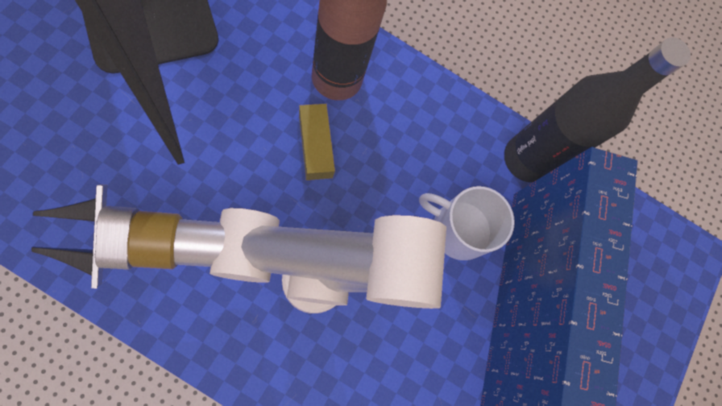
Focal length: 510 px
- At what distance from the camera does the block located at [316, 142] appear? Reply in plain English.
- The distance between the lens and the block located at [316, 142] is 0.688 meters.
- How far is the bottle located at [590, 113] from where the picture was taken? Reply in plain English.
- Looking through the camera, the bottle located at [590, 113] is about 0.565 meters away.
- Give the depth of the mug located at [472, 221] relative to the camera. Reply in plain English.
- The mug located at [472, 221] lies at roughly 0.723 meters from the camera.
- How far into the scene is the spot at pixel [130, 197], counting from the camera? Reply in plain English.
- The depth of the spot at pixel [130, 197] is 0.667 meters.
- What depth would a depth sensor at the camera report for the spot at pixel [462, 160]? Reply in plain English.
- The estimated depth of the spot at pixel [462, 160] from the camera is 0.749 meters.
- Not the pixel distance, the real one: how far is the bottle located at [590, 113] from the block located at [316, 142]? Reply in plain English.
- The bottle located at [590, 113] and the block located at [316, 142] sit about 0.337 meters from each other.
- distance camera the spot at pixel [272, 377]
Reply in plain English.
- The depth of the spot at pixel [272, 377] is 0.638 meters.
